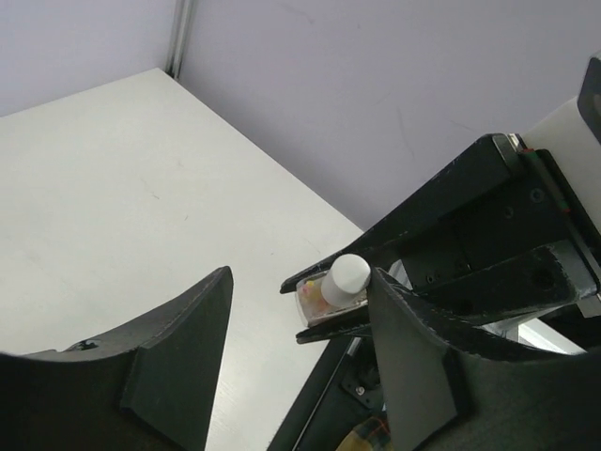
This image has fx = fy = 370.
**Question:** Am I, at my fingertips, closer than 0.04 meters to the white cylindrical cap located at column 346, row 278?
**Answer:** Yes

